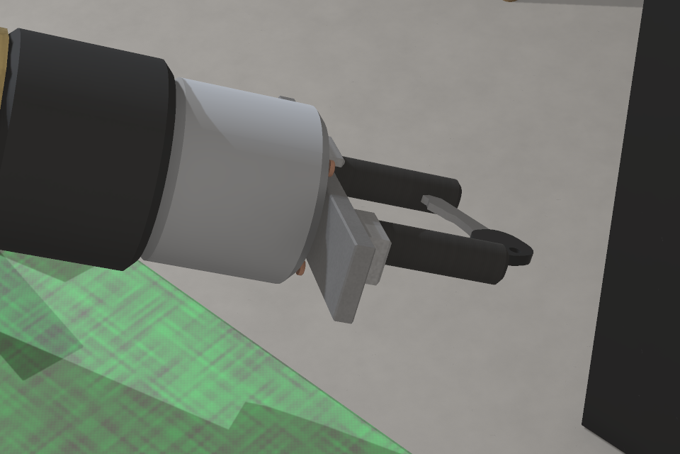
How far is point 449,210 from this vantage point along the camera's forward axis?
520 mm

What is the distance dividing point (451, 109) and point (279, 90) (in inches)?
8.86

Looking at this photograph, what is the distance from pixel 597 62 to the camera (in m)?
2.143

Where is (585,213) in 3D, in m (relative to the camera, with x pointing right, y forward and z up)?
(0.293, 1.939, 0.016)

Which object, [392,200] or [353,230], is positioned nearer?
[353,230]

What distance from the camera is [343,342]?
1796 millimetres

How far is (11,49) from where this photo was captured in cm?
45.2

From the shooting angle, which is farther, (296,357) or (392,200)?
(296,357)

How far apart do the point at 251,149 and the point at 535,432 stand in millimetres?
1282

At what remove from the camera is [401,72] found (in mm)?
2133

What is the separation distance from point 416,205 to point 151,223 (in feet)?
0.349

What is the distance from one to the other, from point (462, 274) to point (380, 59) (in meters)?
1.687

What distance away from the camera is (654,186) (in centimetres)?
143.1

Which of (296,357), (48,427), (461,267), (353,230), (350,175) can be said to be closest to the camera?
(353,230)

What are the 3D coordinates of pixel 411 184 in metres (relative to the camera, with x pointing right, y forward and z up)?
(0.023, 0.526, 0.014)

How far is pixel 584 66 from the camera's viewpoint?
213.8 centimetres

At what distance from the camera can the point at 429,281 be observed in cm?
186.0
